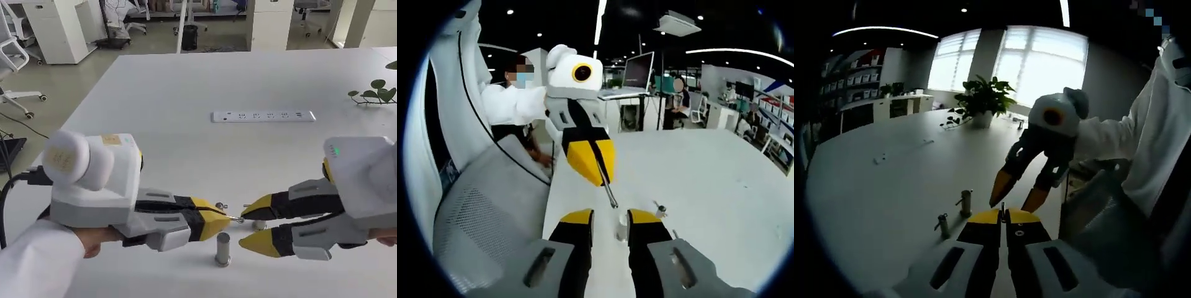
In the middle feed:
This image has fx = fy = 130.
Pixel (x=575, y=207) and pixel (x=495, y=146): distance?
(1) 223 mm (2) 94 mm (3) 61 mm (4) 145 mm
1
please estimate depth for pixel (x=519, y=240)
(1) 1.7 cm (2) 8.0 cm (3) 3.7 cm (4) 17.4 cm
4
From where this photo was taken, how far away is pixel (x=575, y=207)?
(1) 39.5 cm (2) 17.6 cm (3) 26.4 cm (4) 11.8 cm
3
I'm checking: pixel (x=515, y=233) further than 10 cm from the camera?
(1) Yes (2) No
1
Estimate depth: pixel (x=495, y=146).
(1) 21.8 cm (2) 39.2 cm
1
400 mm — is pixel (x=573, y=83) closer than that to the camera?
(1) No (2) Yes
2
